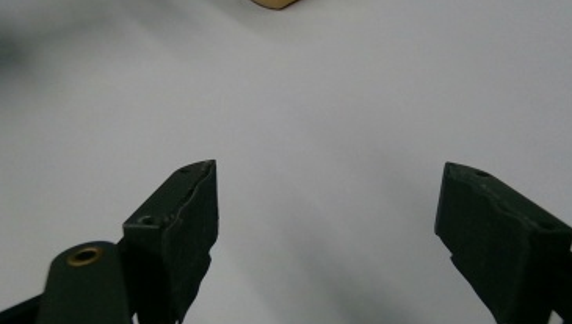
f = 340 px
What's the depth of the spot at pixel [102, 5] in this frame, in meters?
about 0.359 meters
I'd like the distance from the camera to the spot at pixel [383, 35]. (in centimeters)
about 25.7 centimeters
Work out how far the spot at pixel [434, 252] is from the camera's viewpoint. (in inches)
about 6.3 inches
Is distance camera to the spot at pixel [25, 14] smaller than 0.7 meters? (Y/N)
Y
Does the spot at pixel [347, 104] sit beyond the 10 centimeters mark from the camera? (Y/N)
Y
